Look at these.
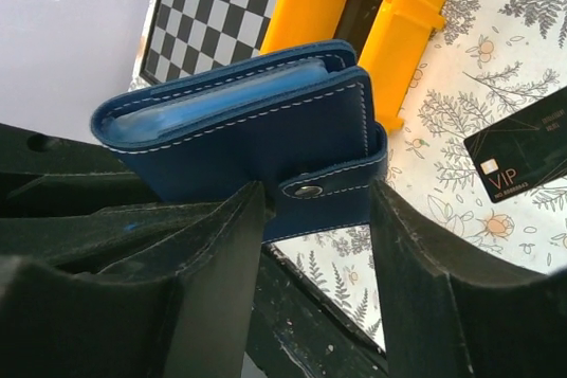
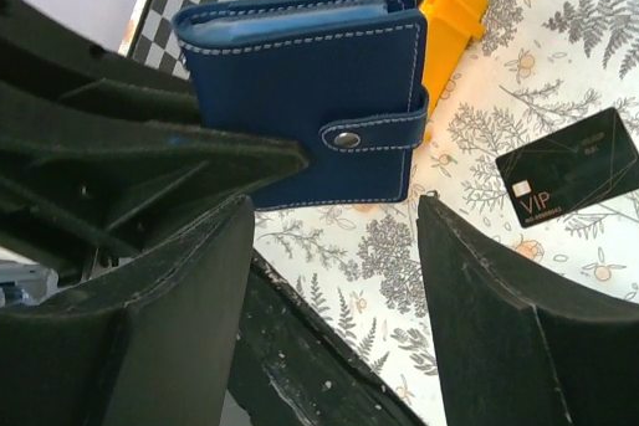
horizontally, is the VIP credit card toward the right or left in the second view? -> Right.
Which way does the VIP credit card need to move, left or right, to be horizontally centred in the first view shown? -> Left.
